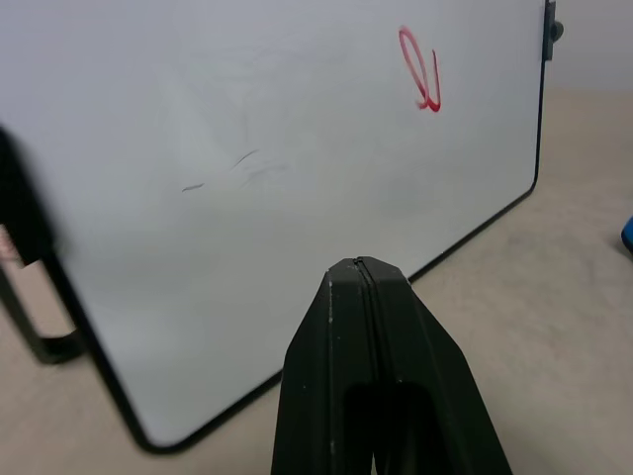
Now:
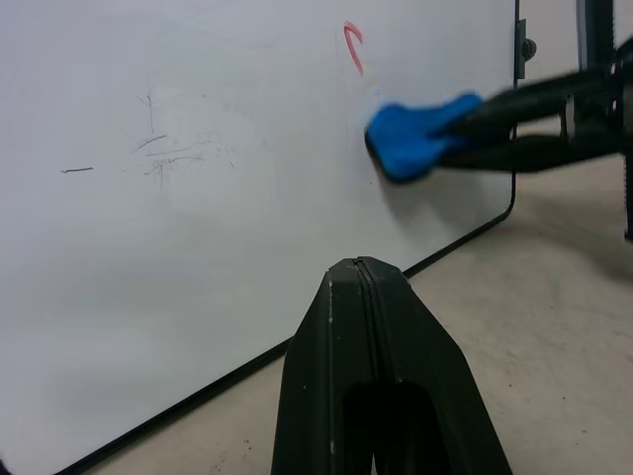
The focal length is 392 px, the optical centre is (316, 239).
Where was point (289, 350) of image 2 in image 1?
on the gripper
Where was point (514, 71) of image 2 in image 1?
[542, 53]
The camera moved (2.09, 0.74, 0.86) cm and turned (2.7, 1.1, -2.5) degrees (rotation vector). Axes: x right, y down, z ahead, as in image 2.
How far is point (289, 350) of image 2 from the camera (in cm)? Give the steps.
Match in image 1: it moves with the camera, so can't triangulate
Depth ≈ 7.3 cm
